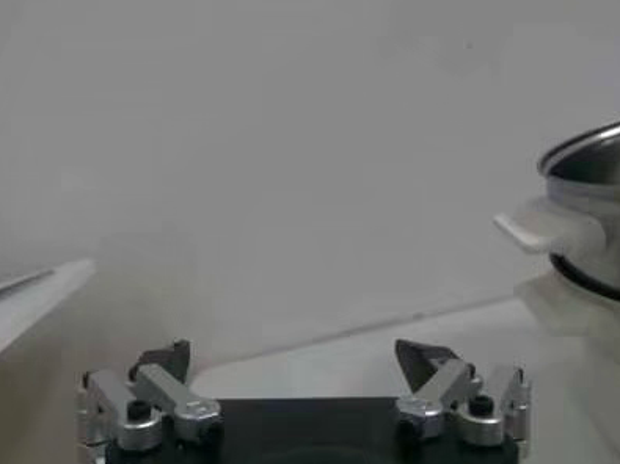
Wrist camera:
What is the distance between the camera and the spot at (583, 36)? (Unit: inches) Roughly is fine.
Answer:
24 in
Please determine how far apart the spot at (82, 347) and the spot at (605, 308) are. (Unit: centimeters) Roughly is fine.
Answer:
65 cm
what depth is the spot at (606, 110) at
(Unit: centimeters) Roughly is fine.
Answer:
64 cm
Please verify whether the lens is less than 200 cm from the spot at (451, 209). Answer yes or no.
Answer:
yes
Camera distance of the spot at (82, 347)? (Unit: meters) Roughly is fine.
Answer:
0.72 m
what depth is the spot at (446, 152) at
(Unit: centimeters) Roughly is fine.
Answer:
65 cm
